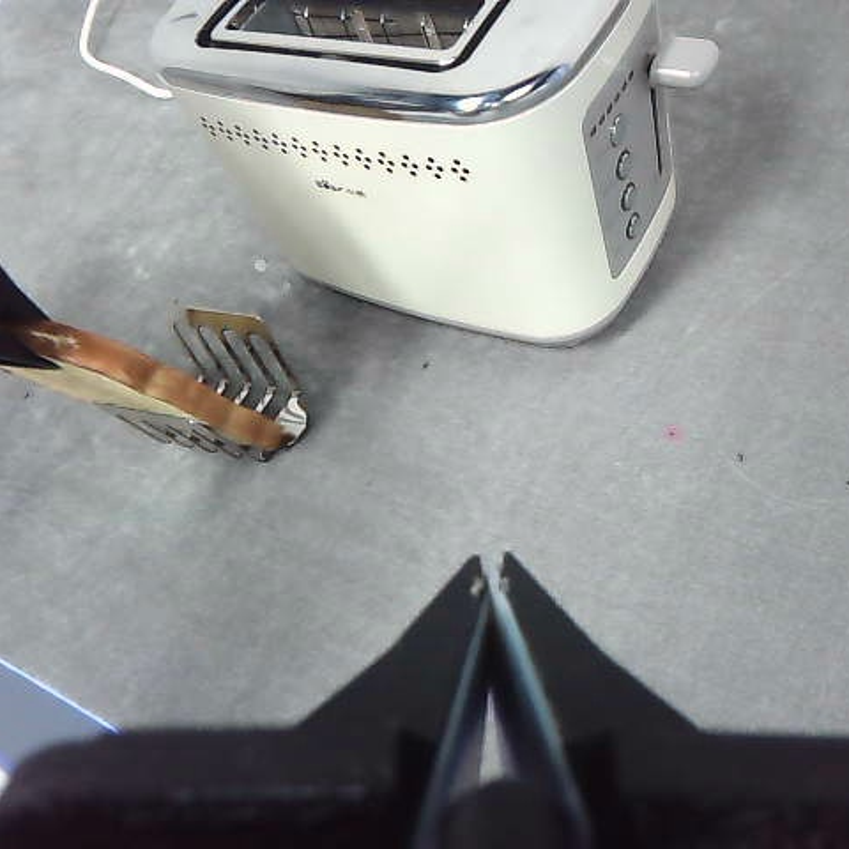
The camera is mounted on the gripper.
Q1. Which way is the toaster from the hand, and how far along each of the hand's axes?
a) 1.8 centimetres to the left, 5.3 centimetres up and 26.3 centimetres forward
b) 1.8 centimetres to the left, 5.3 centimetres down and 26.3 centimetres forward
A1. a) 1.8 centimetres to the left, 5.3 centimetres up and 26.3 centimetres forward

